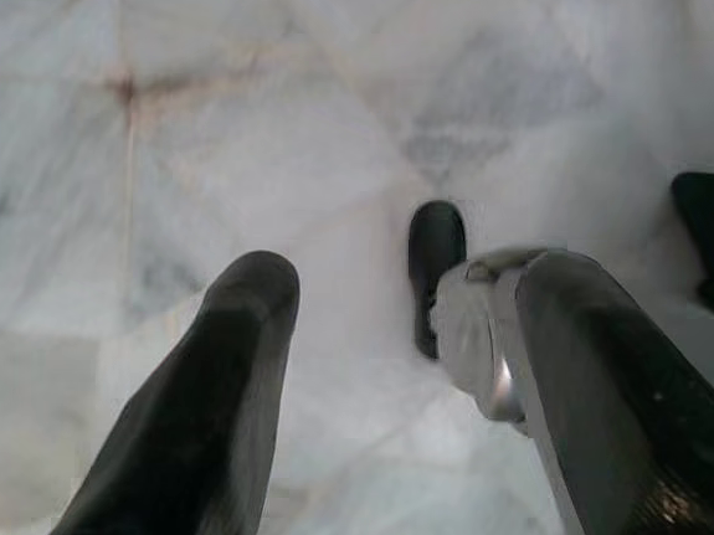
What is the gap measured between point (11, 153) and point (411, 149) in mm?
505

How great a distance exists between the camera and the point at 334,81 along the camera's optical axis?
61.5 centimetres

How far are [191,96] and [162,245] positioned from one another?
18.9 cm

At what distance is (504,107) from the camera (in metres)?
0.617

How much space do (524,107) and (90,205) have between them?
55.8cm

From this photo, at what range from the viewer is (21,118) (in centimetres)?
62.9

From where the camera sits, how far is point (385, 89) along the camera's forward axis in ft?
2.020

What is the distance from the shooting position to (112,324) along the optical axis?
63.5 cm

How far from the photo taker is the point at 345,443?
637 millimetres

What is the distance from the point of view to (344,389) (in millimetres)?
633

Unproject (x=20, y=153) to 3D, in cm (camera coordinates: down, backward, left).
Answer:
(-14.4, -63.3, 42.4)

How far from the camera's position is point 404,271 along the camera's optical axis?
0.627 m

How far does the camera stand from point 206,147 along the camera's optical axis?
62.2cm

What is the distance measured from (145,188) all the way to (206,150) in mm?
89

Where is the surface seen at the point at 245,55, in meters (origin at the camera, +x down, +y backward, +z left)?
(-0.262, -0.614, 0.138)

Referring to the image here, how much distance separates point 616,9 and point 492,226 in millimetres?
315

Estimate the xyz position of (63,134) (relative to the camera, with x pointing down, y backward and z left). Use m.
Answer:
(-0.166, -0.626, 0.366)

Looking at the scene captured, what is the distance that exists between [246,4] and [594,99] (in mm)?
450
